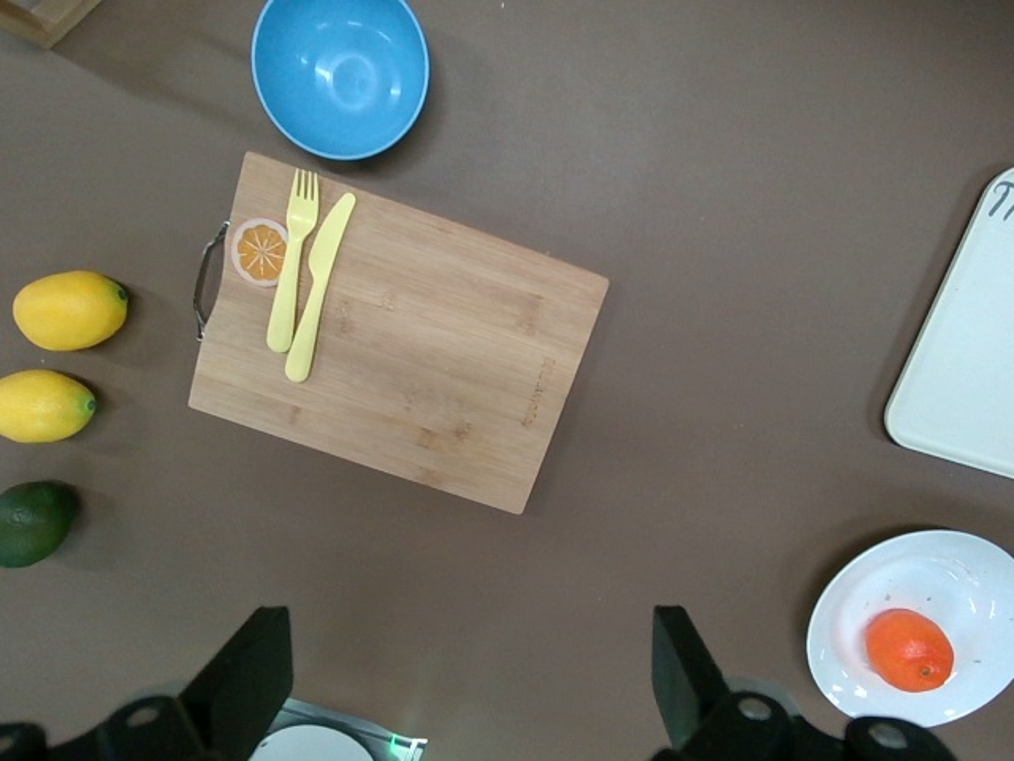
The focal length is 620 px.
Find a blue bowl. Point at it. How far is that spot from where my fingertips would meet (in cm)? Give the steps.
Where the fingertips would meet: pixel (473, 619), depth: about 16.4 cm
Blue bowl: pixel (339, 64), depth: about 50.3 cm
Ahead = object depth - fingertip depth = 50.3 - 16.4 = 33.9 cm
Right of the fingertips: about -13.2 cm
Down from the fingertips: about -32.9 cm
Total distance = sqrt(ahead^2 + right^2 + down^2) = sqrt(33.9^2 + (-13.2)^2 + (-32.9)^2) = 49.0 cm
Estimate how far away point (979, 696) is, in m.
0.641
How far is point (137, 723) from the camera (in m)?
0.101
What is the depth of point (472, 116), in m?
0.522
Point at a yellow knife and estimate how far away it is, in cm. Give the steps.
Pixel: (328, 237)
Edges: (292, 379), (340, 199)
Span in the image = sqrt((340 - 292)^2 + (379 - 199)^2) = 186 px
Physical span: about 16.5 cm
Distance from the camera = focal length * physical span / span in the image = 620 * 16.5 / 186 = 55.0 cm
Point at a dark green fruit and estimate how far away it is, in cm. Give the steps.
Pixel: (40, 511)
Edges: (40, 482), (40, 560)
Span in the image = 560 - 482 = 78 px
Physical span: about 7.1 cm
Distance from the camera = focal length * physical span / span in the image = 620 * 7.1 / 78 = 56.4 cm
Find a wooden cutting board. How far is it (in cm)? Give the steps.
Pixel: (455, 332)
Edges: (222, 279), (566, 396)
Span in the image = sqrt((566 - 222)^2 + (396 - 279)^2) = 363 px
Physical span: about 32.3 cm
Distance from the camera = focal length * physical span / span in the image = 620 * 32.3 / 363 = 55.2 cm
